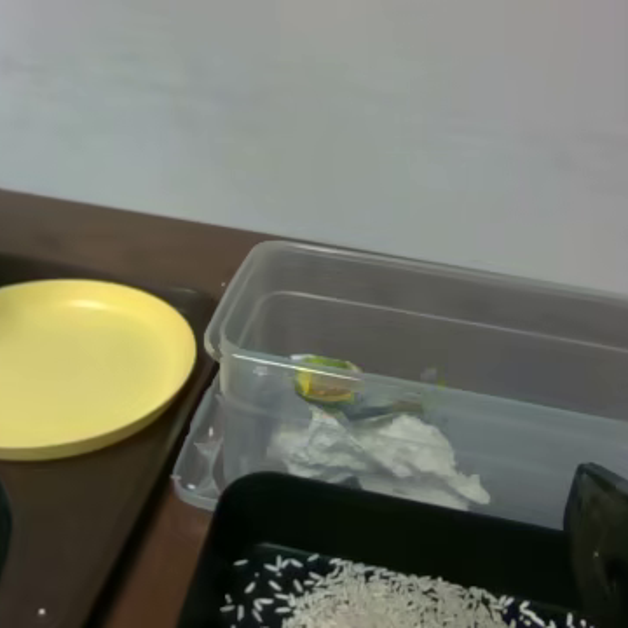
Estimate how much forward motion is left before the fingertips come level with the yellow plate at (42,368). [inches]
About 10 in.
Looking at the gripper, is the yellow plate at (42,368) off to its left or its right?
From what I can see, left.
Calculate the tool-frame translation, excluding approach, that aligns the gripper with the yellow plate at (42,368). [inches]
You'd move 6 in left and 5 in down.
